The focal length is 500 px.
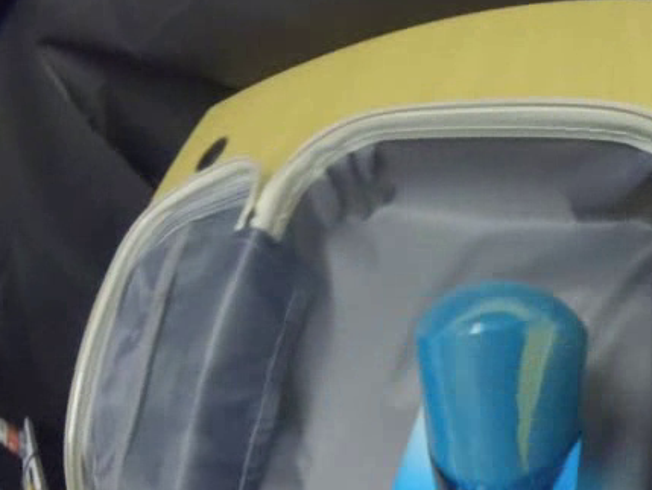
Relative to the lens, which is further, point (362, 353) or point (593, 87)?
point (593, 87)

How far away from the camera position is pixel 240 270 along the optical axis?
0.780 feet

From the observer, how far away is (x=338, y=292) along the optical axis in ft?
0.90

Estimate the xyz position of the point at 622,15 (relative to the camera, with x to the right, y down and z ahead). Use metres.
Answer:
(0.244, -0.263, 0.343)

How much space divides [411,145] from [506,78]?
19.8 centimetres

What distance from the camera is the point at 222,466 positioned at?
0.653 feet

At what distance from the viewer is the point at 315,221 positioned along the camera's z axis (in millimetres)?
278

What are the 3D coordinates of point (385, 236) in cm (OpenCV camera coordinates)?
(3.5, -0.5, 28.1)

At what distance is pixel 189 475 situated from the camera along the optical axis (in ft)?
0.60

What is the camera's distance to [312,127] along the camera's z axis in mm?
494

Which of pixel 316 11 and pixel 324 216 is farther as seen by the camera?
pixel 316 11

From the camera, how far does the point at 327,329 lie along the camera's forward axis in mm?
265

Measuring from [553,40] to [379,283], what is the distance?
30.7 cm

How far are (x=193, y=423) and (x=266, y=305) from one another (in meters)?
0.08

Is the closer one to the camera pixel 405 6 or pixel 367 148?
pixel 367 148

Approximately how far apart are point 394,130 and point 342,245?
8.3cm

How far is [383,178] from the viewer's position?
0.27 metres
